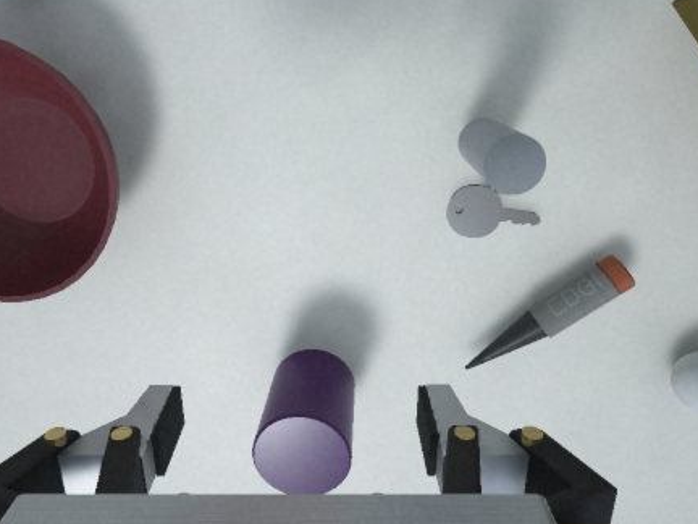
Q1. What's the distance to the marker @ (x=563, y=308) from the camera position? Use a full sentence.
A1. In camera coordinates, the marker @ (x=563, y=308) has a depth of 26.9cm.

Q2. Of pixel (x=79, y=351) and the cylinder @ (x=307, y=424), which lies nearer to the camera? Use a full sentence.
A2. For pixel (x=79, y=351) versus the cylinder @ (x=307, y=424), closer to the camera is the cylinder @ (x=307, y=424).

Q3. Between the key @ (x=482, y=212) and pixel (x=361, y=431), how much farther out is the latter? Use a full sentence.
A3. The distance from the camera to pixel (x=361, y=431) minus the distance to the key @ (x=482, y=212) comes out to 4.9cm.

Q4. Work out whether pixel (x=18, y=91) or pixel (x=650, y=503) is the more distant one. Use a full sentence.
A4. In terms of distance to the camera, between pixel (x=18, y=91) and pixel (x=650, y=503) the larger belongs to pixel (x=650, y=503).

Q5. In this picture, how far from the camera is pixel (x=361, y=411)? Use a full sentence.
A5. From where the picture was taken, pixel (x=361, y=411) is about 31.4cm away.

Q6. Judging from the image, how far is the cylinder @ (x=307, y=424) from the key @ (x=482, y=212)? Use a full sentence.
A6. The direct distance between the cylinder @ (x=307, y=424) and the key @ (x=482, y=212) works out to 12.9cm.

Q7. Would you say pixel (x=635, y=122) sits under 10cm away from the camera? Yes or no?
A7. No.

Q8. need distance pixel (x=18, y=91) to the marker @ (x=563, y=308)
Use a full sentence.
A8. The marker @ (x=563, y=308) lies at a distance from pixel (x=18, y=91) of about 27.9cm.

